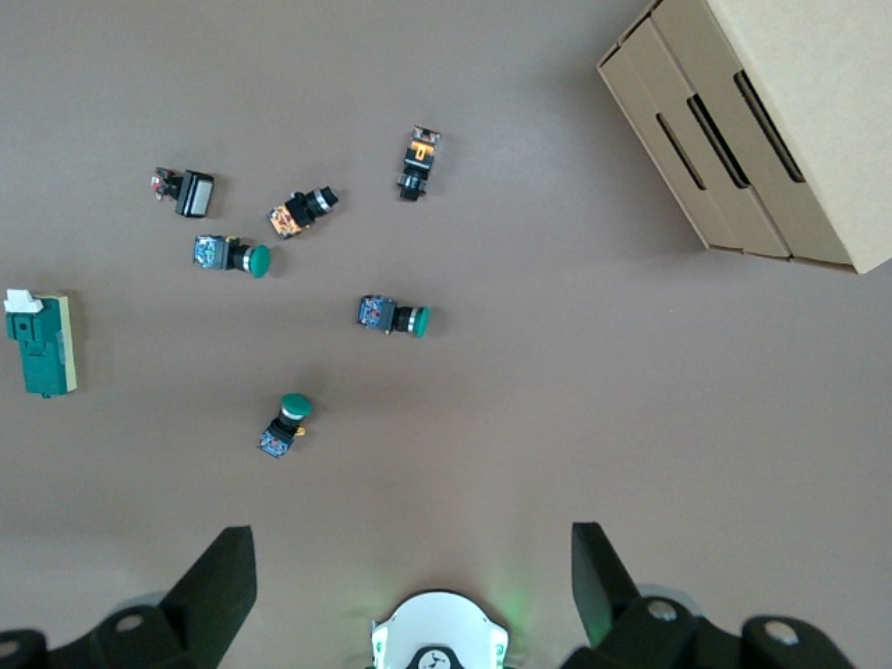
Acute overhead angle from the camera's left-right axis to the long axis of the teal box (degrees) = 88
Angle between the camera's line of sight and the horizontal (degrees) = 77
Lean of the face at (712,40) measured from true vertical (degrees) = 0
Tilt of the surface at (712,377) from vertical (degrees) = 90
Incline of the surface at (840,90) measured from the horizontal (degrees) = 0
